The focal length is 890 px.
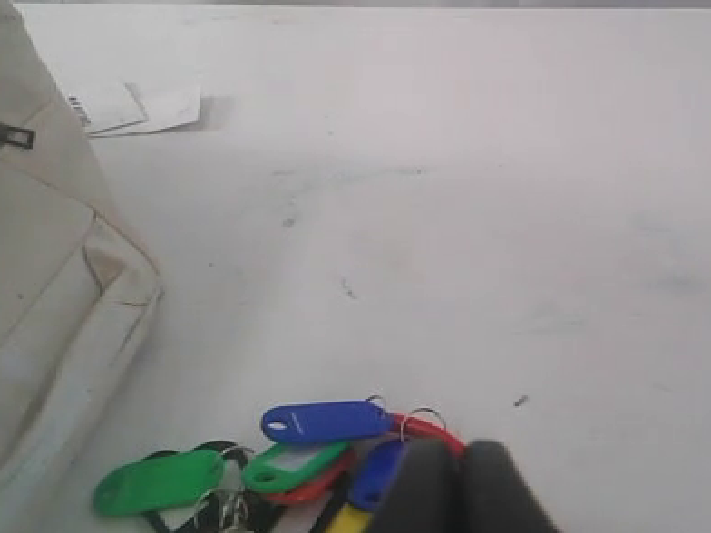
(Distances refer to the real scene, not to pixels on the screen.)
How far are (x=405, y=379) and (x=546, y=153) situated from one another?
0.665 feet

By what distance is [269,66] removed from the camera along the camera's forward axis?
0.625m

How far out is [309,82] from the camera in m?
0.599

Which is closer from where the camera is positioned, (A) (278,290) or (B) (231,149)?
(A) (278,290)

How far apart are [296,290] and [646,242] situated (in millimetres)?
170

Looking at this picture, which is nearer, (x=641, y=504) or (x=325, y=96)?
(x=641, y=504)

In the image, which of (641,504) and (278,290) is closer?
(641,504)

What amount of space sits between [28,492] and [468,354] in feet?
0.555

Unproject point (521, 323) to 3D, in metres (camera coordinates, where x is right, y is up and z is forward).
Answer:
(0.071, -0.025, 0.381)

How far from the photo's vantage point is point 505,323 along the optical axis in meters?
0.381

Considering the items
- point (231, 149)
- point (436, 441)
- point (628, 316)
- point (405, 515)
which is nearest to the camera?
point (405, 515)

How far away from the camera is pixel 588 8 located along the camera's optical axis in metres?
0.744

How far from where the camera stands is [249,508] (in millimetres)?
295

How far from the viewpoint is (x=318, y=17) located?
2.296 ft

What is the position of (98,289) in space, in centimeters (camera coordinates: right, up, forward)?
(-10.2, -0.9, 37.0)

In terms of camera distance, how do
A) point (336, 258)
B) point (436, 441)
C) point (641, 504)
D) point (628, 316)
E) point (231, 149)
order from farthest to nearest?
point (231, 149) > point (336, 258) > point (628, 316) > point (641, 504) > point (436, 441)

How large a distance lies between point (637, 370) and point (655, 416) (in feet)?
0.084

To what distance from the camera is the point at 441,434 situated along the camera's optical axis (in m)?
0.319

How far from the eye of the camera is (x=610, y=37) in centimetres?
63.6

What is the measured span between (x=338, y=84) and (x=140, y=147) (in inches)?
5.42

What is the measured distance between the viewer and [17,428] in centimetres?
31.1

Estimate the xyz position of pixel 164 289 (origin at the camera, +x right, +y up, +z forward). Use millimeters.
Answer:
(-86, -10, 418)

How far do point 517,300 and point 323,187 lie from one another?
5.53 inches
